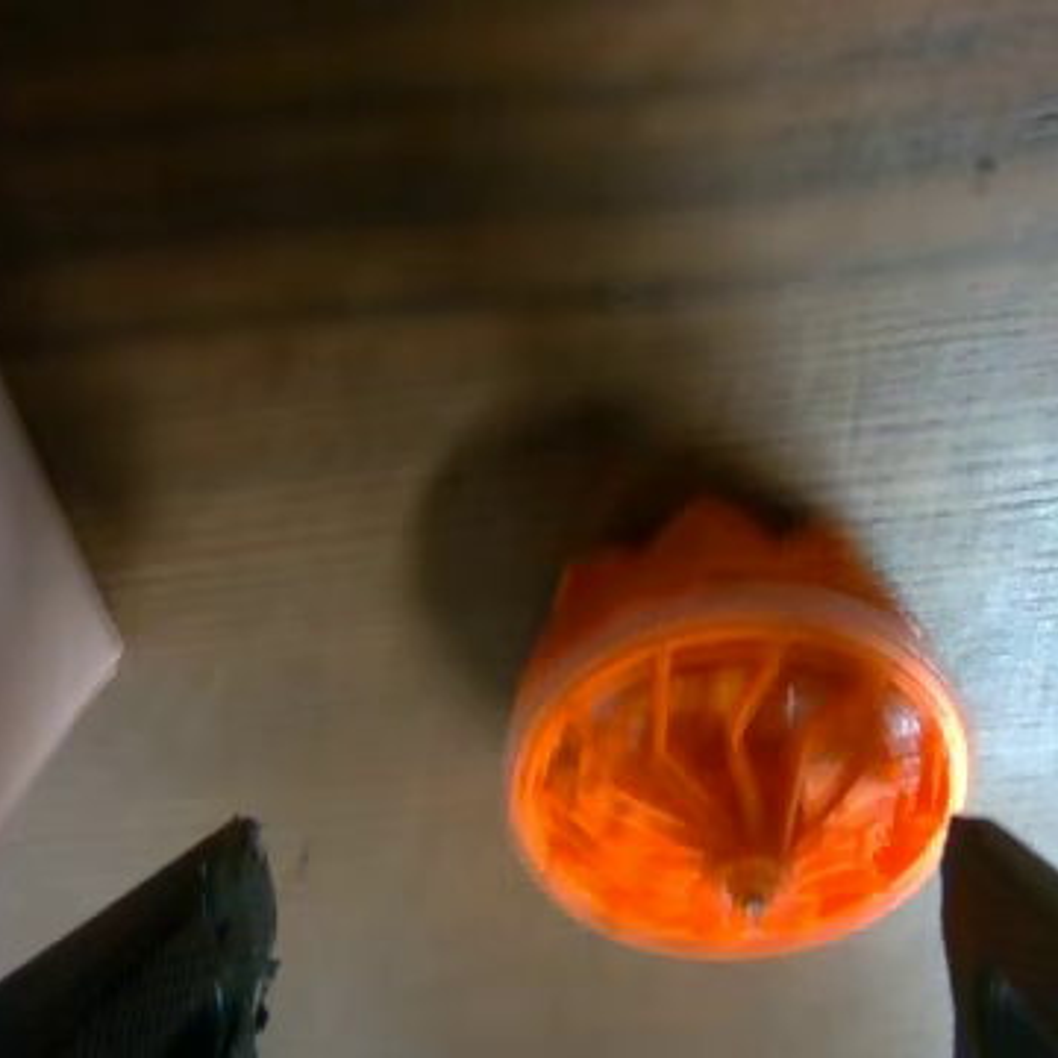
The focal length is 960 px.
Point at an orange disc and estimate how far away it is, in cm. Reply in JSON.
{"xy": [739, 777], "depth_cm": 9.7}
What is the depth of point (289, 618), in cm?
12.4
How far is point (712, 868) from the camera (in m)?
0.10
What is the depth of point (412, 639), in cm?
12.5
